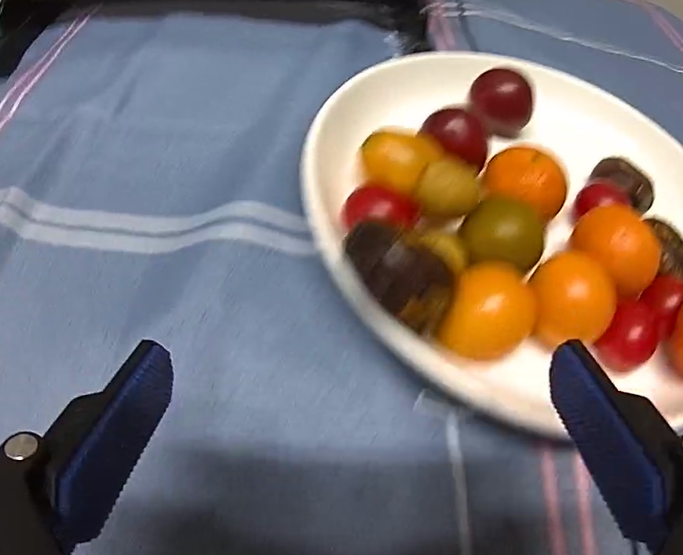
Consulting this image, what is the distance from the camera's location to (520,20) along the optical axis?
1.370ft

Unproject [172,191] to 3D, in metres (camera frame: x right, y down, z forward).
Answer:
(-0.088, -0.043, 0.236)

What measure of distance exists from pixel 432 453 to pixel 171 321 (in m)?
0.115

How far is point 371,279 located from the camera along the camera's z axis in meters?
0.152

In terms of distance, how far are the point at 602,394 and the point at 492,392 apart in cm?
6.4

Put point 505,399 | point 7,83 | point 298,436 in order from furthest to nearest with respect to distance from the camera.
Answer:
1. point 7,83
2. point 298,436
3. point 505,399

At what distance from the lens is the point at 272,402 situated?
0.176 m

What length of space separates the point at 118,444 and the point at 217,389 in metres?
0.091

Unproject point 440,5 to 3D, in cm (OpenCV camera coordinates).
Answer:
(9.6, -26.5, 41.2)

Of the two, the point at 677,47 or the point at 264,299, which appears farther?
the point at 677,47

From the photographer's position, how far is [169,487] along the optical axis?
152 mm

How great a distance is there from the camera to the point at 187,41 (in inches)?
12.84

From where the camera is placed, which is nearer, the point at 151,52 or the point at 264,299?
the point at 264,299

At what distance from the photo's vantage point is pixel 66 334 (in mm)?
180

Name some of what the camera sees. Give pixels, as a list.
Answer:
- white plate (516,382)

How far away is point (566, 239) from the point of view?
9.22 inches

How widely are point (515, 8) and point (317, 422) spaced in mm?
471

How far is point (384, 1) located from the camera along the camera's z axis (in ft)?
1.109
